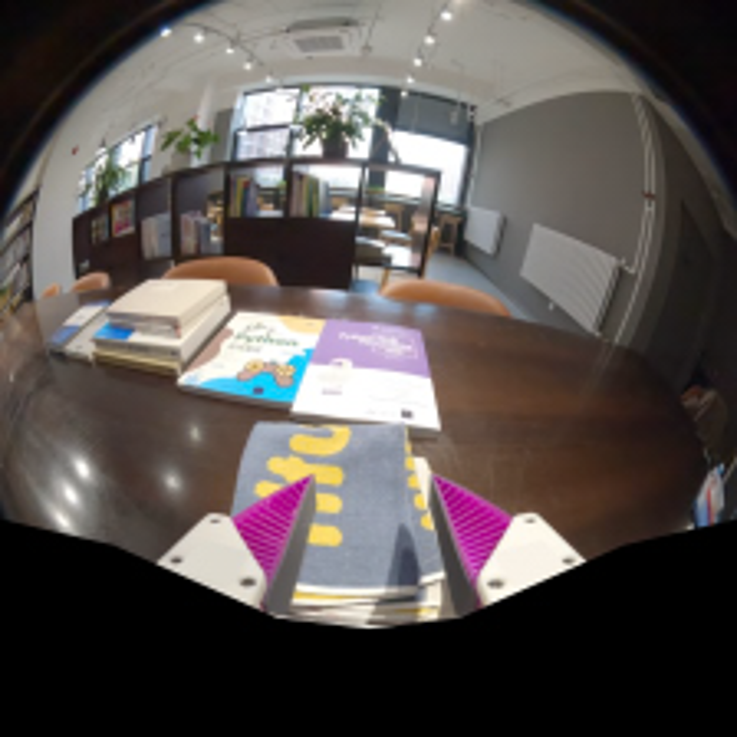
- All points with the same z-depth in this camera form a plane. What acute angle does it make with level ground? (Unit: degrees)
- 55 deg.
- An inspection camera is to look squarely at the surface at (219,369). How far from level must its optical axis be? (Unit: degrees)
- 90 deg.
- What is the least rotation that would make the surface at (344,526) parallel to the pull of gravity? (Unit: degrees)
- 89 deg.
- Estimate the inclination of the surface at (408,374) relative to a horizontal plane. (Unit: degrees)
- 1 deg.
